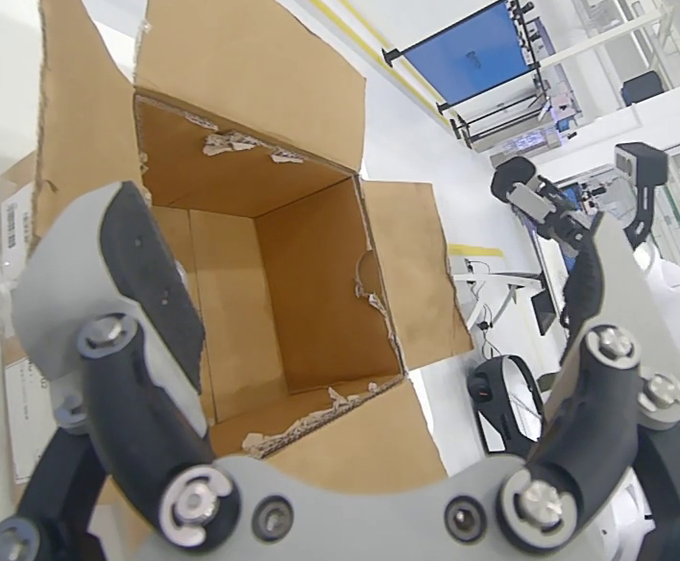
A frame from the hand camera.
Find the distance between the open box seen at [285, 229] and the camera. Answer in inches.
approx. 23.0 inches
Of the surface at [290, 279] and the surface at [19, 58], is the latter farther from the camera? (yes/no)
no
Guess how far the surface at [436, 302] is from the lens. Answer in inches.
approx. 23.1 inches
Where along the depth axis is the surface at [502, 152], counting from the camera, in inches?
approx. 232.3 inches
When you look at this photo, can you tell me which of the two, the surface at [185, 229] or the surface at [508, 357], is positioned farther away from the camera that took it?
the surface at [508, 357]
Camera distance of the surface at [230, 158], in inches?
approx. 16.1 inches
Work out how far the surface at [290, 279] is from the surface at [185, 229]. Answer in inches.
approx. 5.6 inches
